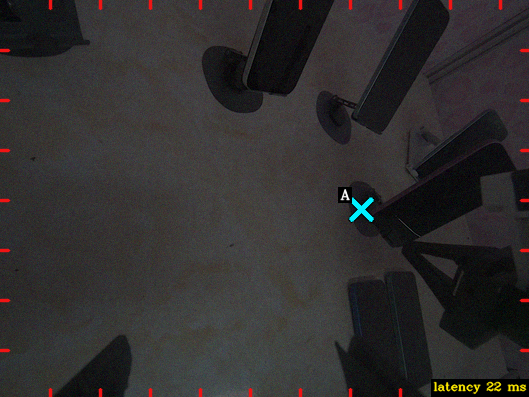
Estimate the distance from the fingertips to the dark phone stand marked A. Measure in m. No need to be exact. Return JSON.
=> {"value_m": 0.35}
